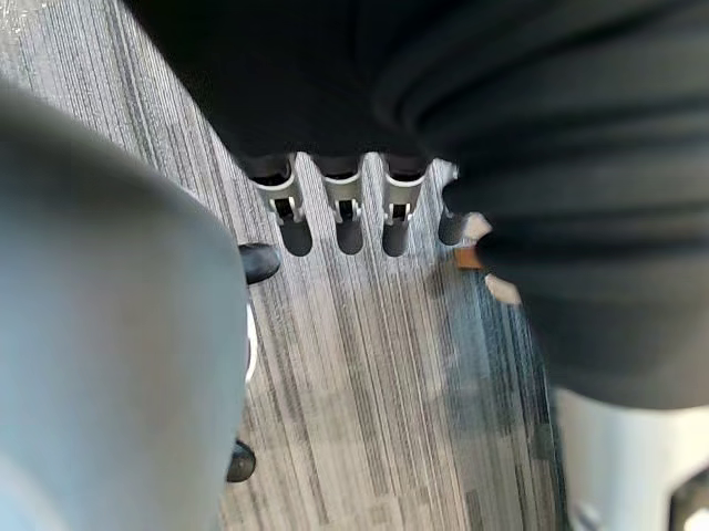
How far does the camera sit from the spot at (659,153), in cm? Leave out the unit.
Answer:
4.5
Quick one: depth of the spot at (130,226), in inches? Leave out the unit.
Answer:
5.4
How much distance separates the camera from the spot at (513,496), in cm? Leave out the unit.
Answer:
72.2
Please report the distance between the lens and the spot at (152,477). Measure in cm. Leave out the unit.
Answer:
12.8
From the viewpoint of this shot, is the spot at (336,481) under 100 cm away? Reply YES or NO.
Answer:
YES
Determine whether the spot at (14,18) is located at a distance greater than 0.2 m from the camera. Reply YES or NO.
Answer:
YES
